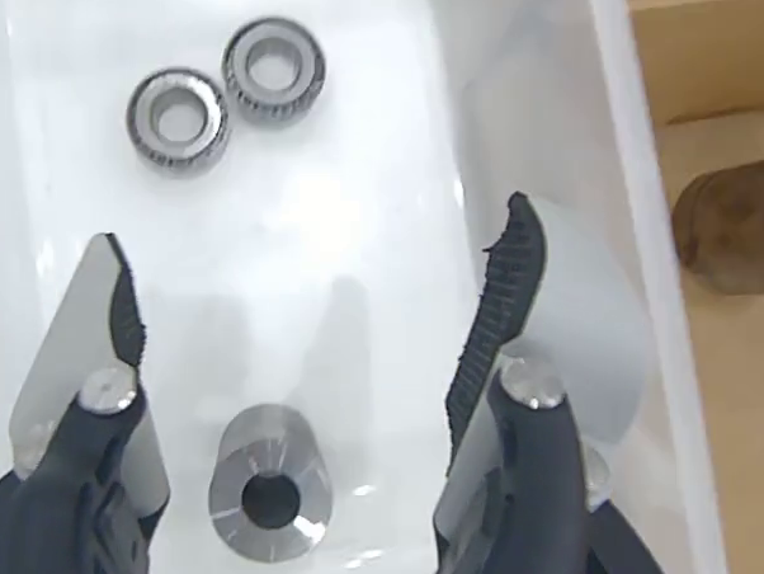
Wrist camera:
Query: Could you tell me the width of the steel bearing at pixel (272,64) in m?
Result: Around 0.038 m, I'd say.
Query: Depth to the steel bearing at pixel (272,64), please. Report lengths in m.
Result: The depth is 0.237 m.
